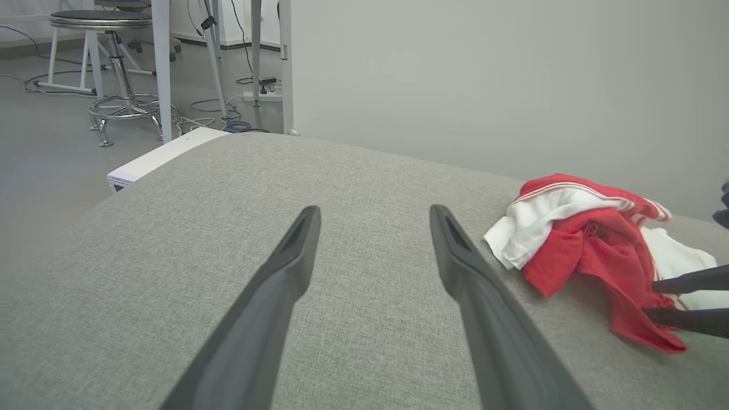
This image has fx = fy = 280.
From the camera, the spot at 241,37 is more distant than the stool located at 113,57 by 178 cm.
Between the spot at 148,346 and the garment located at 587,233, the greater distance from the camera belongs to the garment located at 587,233.
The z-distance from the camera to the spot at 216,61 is 126 cm.
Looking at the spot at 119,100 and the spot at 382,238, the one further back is the spot at 119,100.
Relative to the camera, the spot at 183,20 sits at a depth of 255 cm.
